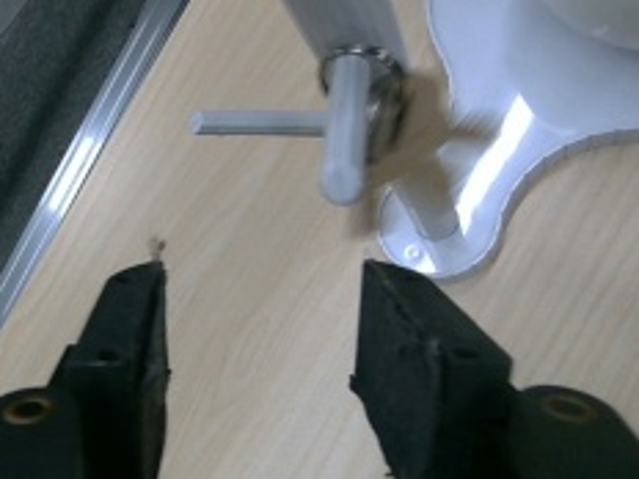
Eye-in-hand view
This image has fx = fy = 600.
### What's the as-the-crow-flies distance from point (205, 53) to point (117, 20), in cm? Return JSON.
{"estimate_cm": 109.6}

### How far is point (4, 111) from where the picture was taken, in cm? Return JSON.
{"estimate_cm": 137.8}

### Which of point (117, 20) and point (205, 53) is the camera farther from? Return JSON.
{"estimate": "point (117, 20)"}

